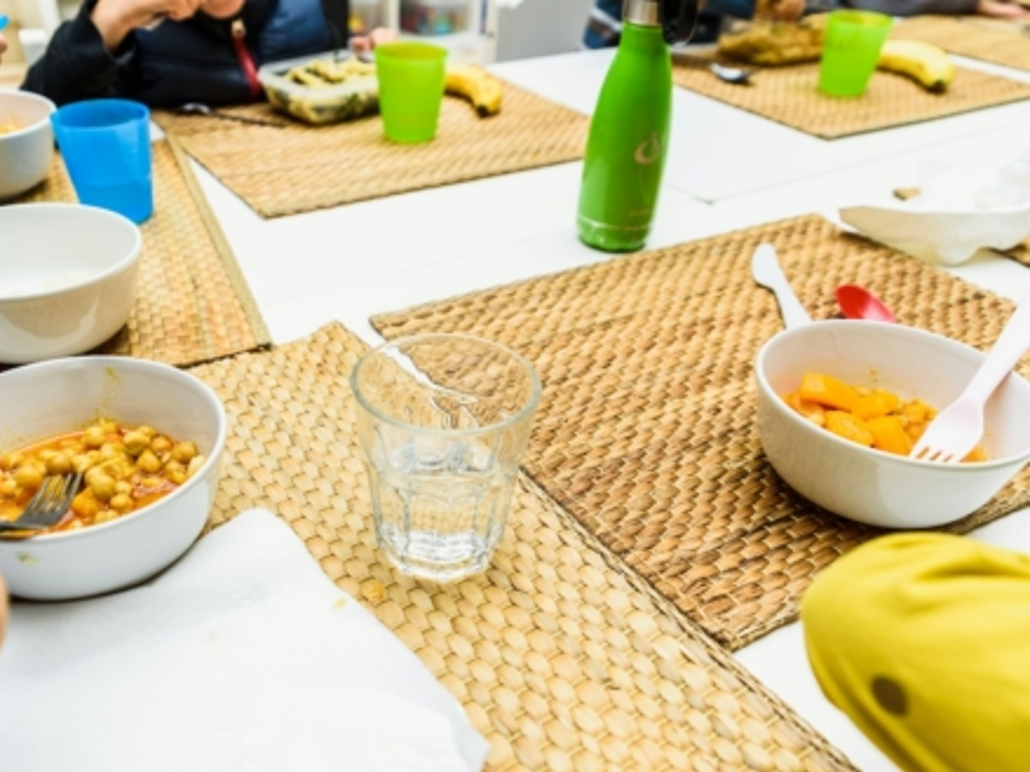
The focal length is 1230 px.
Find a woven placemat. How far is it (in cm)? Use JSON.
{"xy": [376, 160], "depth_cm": 101.1}
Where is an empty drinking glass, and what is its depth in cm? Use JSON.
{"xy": [442, 447], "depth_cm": 58.1}
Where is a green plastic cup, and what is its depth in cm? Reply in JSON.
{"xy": [411, 90], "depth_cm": 100.9}
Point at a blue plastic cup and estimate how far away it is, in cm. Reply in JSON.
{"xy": [109, 153], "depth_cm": 84.0}
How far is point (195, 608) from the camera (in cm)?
55.4
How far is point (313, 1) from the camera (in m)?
1.218
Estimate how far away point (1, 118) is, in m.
0.937
